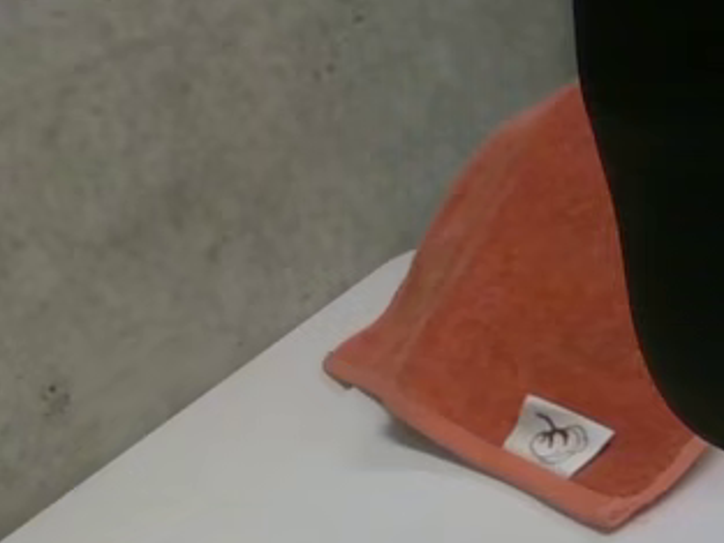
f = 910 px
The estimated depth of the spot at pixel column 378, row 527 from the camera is 21.2 in.
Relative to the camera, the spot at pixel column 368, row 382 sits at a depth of 27.4 in.
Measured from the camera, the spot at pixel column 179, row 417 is 29.7 in away.
